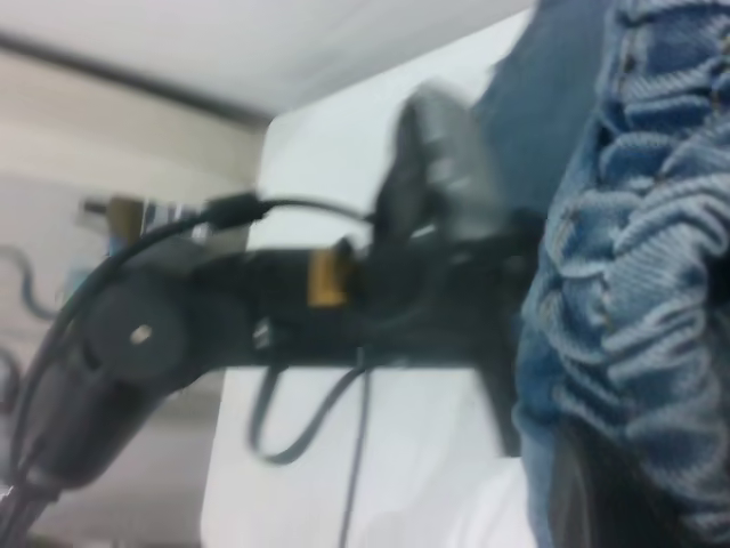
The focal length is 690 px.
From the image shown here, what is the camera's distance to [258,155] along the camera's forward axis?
3.568ft

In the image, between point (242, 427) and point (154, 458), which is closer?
point (242, 427)

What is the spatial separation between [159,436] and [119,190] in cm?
241.4

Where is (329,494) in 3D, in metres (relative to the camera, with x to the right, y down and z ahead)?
(-0.028, 0.196, 0.638)

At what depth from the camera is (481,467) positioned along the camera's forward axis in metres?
0.45

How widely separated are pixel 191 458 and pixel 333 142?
2846 millimetres

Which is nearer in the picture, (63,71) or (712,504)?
(712,504)

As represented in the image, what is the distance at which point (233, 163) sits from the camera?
1.08 m

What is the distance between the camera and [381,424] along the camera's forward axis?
1.882 feet

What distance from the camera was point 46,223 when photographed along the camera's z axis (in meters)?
3.13

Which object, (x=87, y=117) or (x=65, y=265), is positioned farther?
(x=65, y=265)

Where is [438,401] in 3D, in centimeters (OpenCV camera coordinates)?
(5.7, 8.8, 50.4)

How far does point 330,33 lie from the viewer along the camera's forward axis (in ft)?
2.44

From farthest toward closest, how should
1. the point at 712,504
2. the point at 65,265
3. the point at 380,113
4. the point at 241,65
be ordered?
the point at 65,265
the point at 241,65
the point at 380,113
the point at 712,504

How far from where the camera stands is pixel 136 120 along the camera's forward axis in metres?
0.99

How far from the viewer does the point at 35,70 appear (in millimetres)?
917

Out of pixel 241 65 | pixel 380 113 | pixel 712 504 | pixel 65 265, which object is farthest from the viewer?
pixel 65 265

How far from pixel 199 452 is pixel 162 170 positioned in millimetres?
2546

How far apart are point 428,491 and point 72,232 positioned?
302.9 centimetres

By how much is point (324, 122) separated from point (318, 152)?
0.113 ft

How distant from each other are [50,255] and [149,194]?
7.699 ft

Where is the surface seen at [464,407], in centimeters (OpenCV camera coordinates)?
(7.2, 8.7, 47.6)

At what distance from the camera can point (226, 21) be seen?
2.479ft
